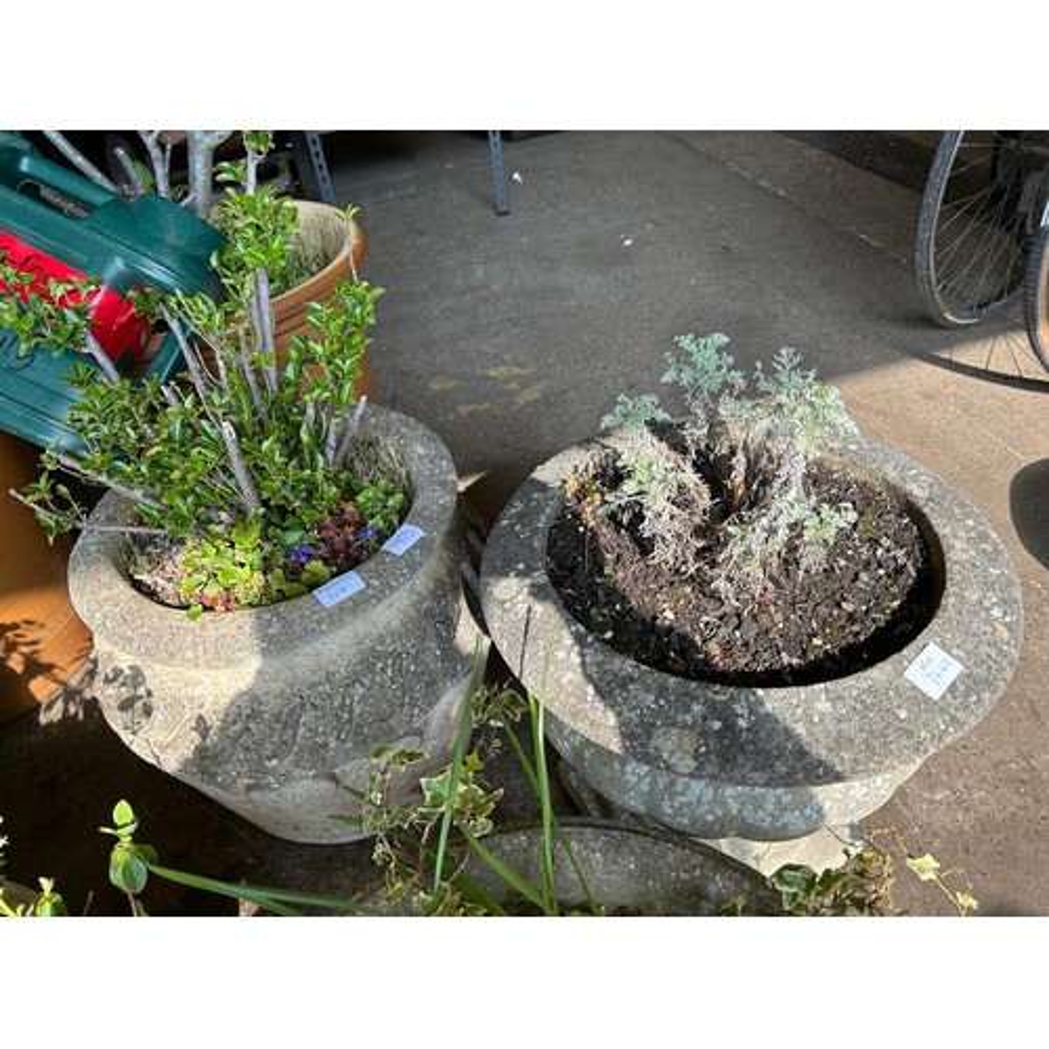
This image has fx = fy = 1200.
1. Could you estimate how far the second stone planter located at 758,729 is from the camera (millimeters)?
The camera is 988 millimeters from the second stone planter located at 758,729.
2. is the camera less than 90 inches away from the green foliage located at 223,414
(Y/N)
Y.
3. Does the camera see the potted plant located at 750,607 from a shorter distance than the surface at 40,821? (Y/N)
Y.
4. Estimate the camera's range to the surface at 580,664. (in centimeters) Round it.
104 centimeters from the camera.
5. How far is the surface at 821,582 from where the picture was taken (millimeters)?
1130 millimeters.
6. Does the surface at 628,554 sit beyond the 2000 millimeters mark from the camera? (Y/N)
N.
